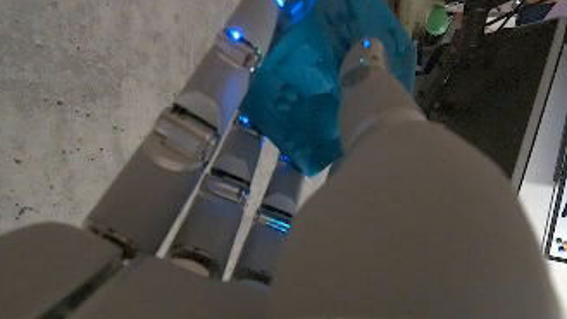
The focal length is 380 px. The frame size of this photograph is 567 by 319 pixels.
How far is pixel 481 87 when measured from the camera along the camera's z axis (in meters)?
0.874

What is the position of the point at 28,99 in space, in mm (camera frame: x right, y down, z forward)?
(-241, -51, 402)

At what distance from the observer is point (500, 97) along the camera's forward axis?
0.807 m

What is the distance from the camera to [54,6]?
16.39 inches

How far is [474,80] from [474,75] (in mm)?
13

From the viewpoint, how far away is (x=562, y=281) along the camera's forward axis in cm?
185.1

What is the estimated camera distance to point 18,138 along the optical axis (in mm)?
397

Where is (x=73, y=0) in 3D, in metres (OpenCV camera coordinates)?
(-0.212, -0.148, 0.433)

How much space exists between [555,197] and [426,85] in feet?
3.711

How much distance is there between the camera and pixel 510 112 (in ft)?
2.533

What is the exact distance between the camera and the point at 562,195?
1.645 metres

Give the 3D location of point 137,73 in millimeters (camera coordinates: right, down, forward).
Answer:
(-178, -97, 510)

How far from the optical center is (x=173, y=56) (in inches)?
22.00

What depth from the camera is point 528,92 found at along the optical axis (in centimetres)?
73.8
